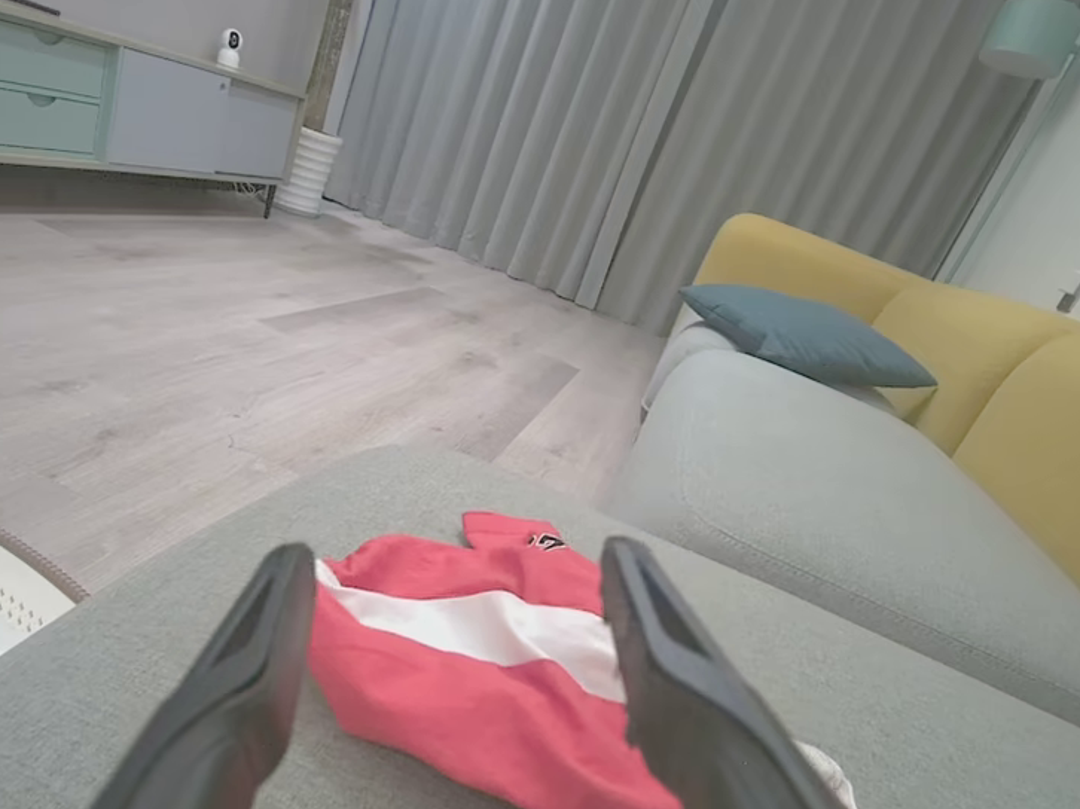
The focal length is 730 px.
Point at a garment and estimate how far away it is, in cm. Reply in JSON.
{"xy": [461, 659], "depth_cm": 28.3}
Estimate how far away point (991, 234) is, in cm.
279.4
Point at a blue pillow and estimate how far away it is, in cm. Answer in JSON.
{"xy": [805, 336], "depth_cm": 167.6}
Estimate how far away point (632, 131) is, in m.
3.463
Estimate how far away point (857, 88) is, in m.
3.162
